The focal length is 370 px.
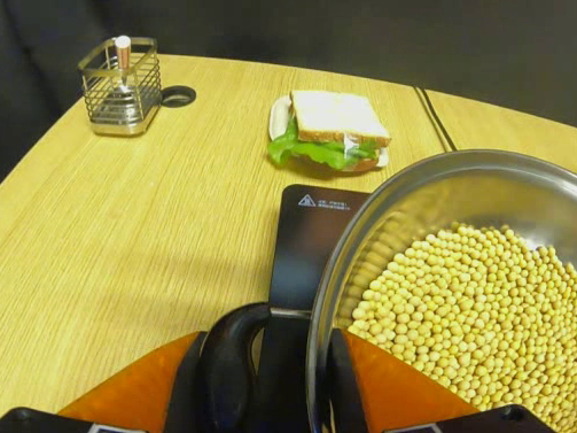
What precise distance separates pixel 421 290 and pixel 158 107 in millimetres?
407

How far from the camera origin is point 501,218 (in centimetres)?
23.8

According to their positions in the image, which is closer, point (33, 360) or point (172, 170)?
point (33, 360)

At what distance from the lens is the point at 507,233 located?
238mm

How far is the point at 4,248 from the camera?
0.27 meters

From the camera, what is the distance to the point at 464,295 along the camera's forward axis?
20.9 cm

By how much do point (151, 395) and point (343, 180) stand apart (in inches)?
13.36

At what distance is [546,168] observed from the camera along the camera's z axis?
0.22 m

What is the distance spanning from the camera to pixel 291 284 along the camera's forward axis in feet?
0.81

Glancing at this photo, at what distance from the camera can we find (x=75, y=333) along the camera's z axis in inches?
9.33

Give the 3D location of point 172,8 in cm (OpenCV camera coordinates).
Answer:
(-20.0, -41.1, 52.4)

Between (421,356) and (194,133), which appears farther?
(194,133)

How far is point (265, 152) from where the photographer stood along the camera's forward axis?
1.371 ft

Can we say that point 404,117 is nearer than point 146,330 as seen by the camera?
No

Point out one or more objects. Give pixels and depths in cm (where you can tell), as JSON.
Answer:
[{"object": "sandwich", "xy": [329, 130], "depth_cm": 39.4}, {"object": "pot", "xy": [501, 300], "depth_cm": 20.7}, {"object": "wire holder", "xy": [121, 87]}]

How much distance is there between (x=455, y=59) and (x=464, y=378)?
589 mm

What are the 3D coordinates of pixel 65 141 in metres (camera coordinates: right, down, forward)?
(-0.277, -0.100, 0.388)

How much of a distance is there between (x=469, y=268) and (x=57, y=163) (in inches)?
16.65
